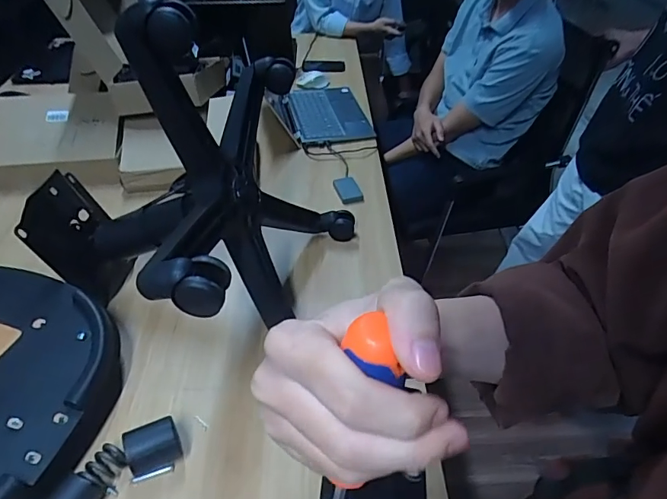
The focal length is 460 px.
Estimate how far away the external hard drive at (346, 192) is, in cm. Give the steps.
Edge pixels: (341, 177), (355, 203)
Physical size ≈ 6.6 cm
Apparent size = √((355 - 341)² + (203 - 177)²) = 30 px
Depth = focal length · physical size / apparent size = 460 · 6.6 / 30 = 101.2 cm
